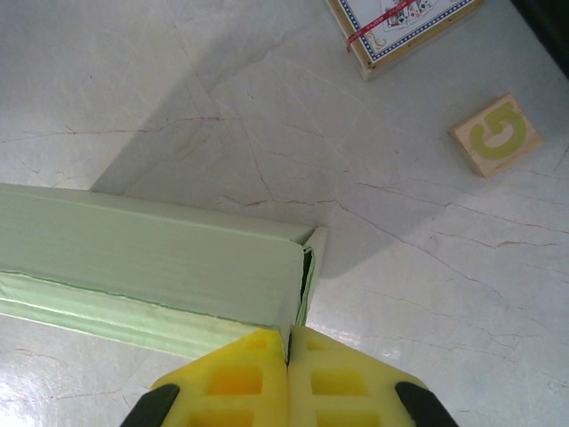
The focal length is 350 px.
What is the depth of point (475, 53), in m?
0.176
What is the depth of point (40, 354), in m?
0.250
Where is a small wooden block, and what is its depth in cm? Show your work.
Position in the image: (495, 135)
Edge pixels: (479, 111), (512, 162)
Size in pixels = sqrt((512 - 479)**2 + (162 - 111)**2) = 61 px
Actual size ~ 2.9 cm
Distance = focal length * actual size / size in pixels = 350 * 2.9 / 61 = 16.6 cm
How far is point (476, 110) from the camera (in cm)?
17.9
